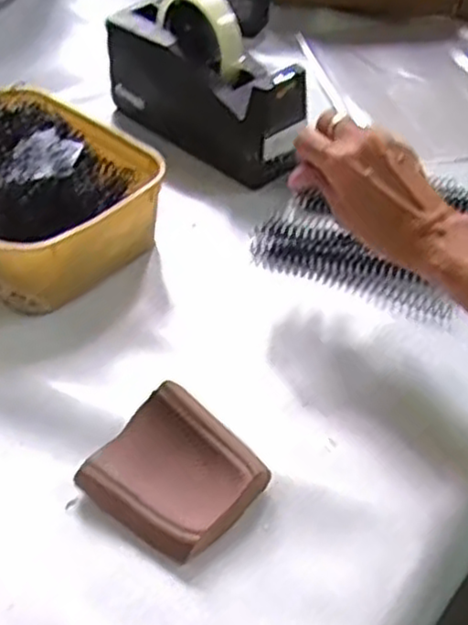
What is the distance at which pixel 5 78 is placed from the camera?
2.903 ft

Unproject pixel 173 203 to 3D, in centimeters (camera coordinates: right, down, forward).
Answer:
(-5.4, -9.5, 64.5)

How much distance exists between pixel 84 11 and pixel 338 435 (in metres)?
0.691

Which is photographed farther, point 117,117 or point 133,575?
point 117,117

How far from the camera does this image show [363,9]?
91.4 cm

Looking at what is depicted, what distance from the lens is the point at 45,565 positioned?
39.2 centimetres

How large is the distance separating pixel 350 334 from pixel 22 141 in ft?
0.921

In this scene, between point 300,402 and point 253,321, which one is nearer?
point 300,402

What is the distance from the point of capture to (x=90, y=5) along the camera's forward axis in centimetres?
93.6

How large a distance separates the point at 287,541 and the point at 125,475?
0.102 metres

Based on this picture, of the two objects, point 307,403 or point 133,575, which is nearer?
point 133,575

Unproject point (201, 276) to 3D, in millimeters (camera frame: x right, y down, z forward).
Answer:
(-27, -28, 592)

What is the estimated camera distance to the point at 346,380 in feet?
1.679

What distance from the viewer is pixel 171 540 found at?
39.3cm

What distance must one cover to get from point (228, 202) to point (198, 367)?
19.8cm

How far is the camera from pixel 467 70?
828mm

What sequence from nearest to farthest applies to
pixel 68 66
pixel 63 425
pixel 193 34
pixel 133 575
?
pixel 133 575
pixel 63 425
pixel 193 34
pixel 68 66

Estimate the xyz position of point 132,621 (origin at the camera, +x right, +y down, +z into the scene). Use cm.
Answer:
(-5.5, 16.6, 36.7)

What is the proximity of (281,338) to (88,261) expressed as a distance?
153mm

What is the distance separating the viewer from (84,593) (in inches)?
14.93

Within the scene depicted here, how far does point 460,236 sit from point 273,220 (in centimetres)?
19.6

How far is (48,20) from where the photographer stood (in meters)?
0.936

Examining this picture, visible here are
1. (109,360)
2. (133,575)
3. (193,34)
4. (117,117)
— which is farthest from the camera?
(117,117)
